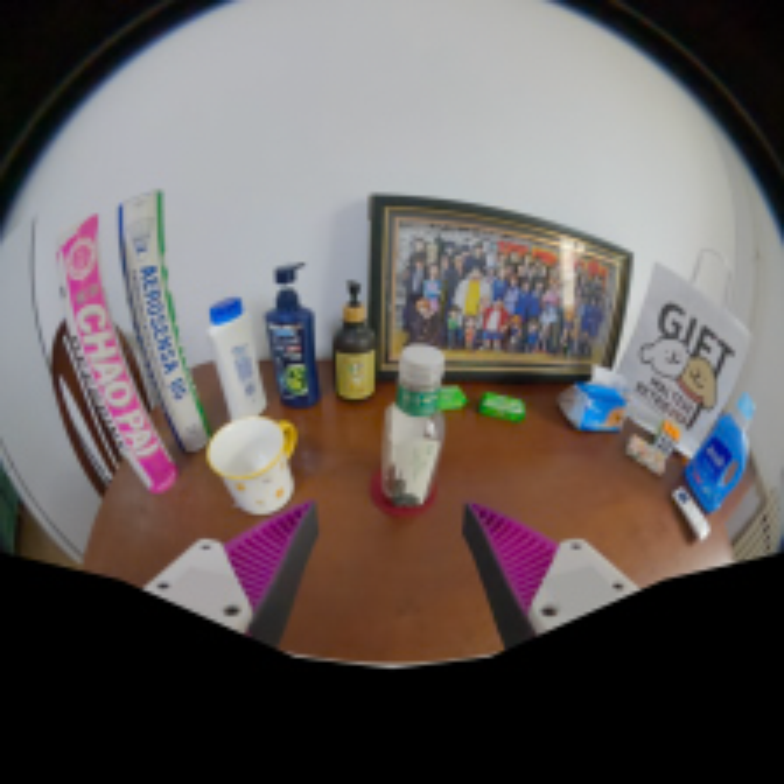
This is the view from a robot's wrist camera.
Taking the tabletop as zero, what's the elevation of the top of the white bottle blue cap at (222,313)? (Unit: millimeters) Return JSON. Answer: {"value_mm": 200}
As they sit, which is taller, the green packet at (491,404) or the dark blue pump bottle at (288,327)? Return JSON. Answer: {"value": "dark blue pump bottle"}
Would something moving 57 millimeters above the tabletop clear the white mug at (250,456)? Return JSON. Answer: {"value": false}
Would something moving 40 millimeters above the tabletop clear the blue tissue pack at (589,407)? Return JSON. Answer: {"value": false}
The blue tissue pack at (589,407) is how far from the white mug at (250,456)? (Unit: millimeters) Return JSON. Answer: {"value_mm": 568}
